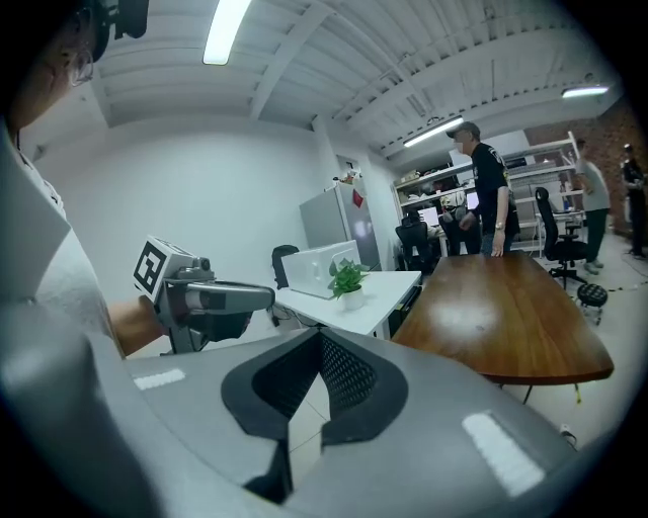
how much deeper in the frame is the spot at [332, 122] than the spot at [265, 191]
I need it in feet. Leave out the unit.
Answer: 1.4
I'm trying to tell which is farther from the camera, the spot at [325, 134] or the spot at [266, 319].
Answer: spot at [325, 134]
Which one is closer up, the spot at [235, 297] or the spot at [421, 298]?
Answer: spot at [235, 297]
